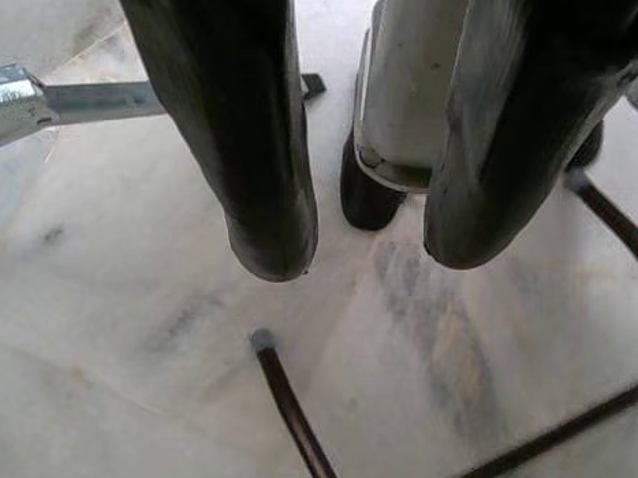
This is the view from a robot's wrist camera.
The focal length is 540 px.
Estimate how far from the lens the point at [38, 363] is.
The depth is 59.0 centimeters.
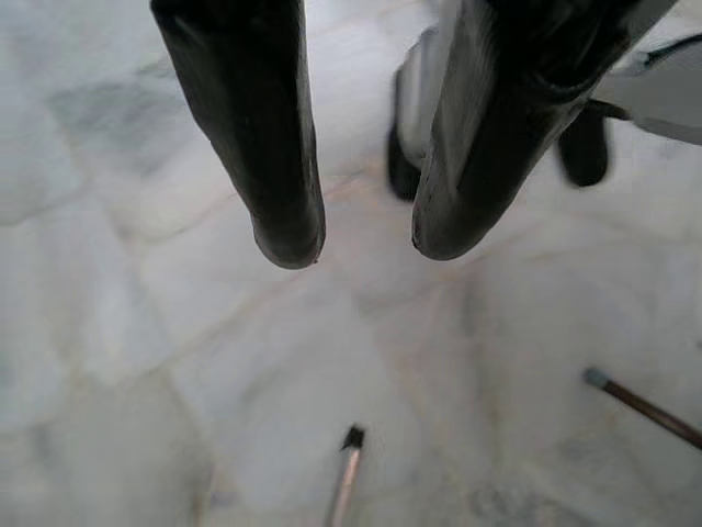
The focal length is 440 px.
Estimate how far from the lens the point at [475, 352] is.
The depth is 62.3 centimeters.
